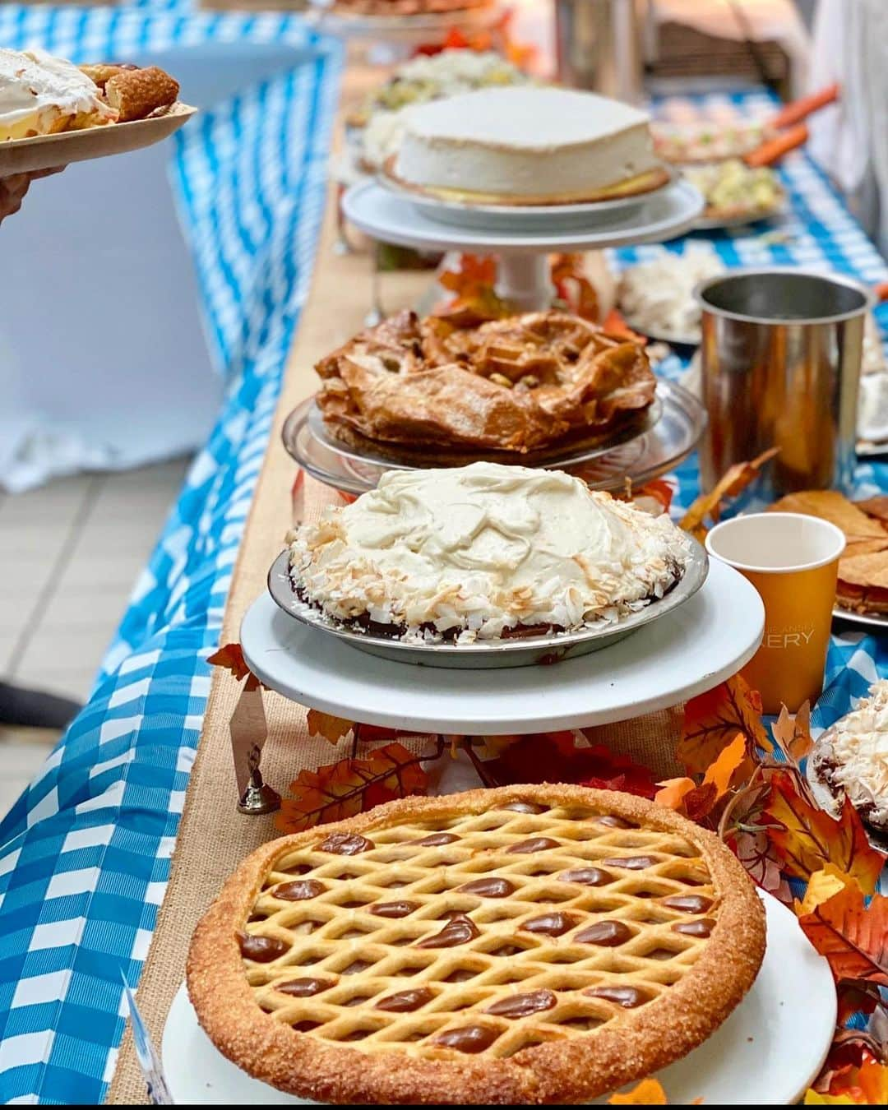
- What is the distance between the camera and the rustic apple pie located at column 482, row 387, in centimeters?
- 151.8 cm
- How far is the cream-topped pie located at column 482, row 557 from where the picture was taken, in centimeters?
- 121.8 cm
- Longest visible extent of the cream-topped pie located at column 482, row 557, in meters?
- 0.229 m
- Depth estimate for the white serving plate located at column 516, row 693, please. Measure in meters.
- 1.177 m
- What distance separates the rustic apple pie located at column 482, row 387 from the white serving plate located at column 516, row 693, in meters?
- 0.393 m
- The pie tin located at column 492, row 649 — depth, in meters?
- 1.166 m
